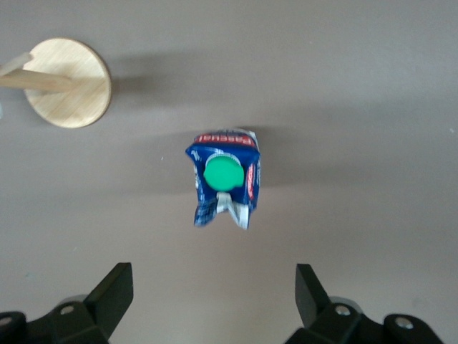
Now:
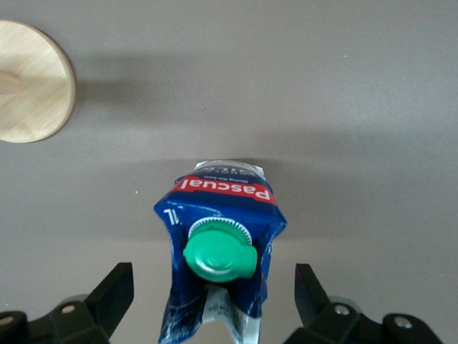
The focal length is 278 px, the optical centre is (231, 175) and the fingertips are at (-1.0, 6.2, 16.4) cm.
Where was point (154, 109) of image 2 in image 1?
[171, 94]
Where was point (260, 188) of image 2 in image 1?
[245, 138]
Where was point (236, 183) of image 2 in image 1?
[231, 136]
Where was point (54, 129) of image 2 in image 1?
[98, 115]
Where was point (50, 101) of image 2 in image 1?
[94, 95]
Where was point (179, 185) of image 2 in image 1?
[197, 139]
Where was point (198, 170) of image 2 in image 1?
[208, 133]
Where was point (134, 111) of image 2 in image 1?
[156, 97]
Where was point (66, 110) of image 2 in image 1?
[106, 100]
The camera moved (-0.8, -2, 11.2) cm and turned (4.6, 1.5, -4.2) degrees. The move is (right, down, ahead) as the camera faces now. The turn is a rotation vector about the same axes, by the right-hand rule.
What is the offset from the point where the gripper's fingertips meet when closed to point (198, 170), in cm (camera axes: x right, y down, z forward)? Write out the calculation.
Match in image 1: (208, 133)
Lens distortion: small
Corrected for the turn = (208, 133) rotated by (-4.6, -1.5, 4.2) degrees = (203, 154)
Shift in y = 154 - 170 = -16 px
Pixels from centre = 154 - 175 = -21 px
Depth = (focal length * move down - pixels from centre * move ahead) / shift = (278 * (-2) - (-21) * 11.2) / (-16) = (-556 - (-235.2)) / (-16) = -320.8 / (-16) = 20.1 cm
Right of the camera = (x - centre x) * depth / focal length = (198 - 231) * 20.1 / 278 = -2.4 cm
Down from the camera = (y - centre y) * depth / focal length = (170 - 175) * 20.1 / 278 = -0.4 cm
From the fingertips = (right, down, depth) - fingertips = (-2.4, -0.4, 20.1) - (-1.0, 6.2, 16.4) = (-1.4, -6.6, 3.7) cm
Between the fingers? no
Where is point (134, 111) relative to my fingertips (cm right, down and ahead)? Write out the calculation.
Match in image 1: (156, 97)
Lens distortion: small
Corrected for the turn = (156, 97) rotated by (-4.6, -1.5, 4.2) degrees = (155, 115)
Shift in x = 155 - 134 = 21 px
Pixels from centre = 155 - 231 = -76 px
Depth = (focal length * move right - pixels from centre * move ahead) / shift = (278 * (-0.8) - (-76) * 11.2) / 21 = (-222.4 - (-851.2)) / 21 = 628.8 / 21 = 29.9 cm
Right of the camera = (x - centre x) * depth / focal length = (134 - 231) * 29.9 / 278 = -10.4 cm
Down from the camera = (y - centre y) * depth / focal length = (111 - 175) * 29.9 / 278 = -6.9 cm
From the fingertips = (right, down, depth) - fingertips = (-10.4, -6.9, 29.9) - (-1.0, 6.2, 16.4) = (-9.4, -13.1, 13.5) cm
Between the fingers? no
